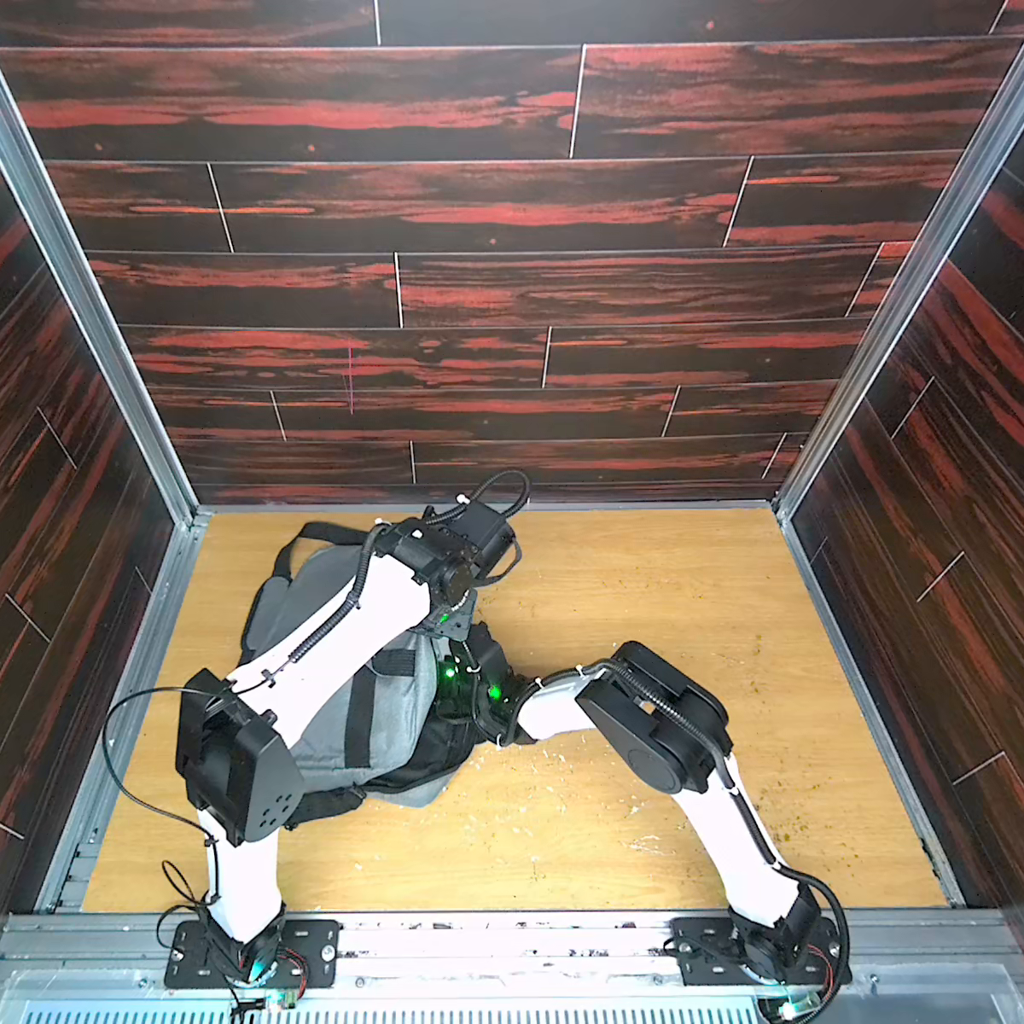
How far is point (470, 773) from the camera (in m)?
0.897
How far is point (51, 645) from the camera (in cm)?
86.1
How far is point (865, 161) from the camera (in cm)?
78.7
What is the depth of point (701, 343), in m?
0.978
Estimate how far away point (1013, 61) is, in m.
0.717
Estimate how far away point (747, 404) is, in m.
1.072
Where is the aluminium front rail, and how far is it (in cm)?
(510, 968), 73.9 cm
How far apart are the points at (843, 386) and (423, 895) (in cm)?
100.9
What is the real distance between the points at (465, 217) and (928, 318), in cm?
67.4
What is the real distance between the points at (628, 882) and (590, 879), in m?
0.049
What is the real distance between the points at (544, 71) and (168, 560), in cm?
99.0
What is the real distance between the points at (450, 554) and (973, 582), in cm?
70.9
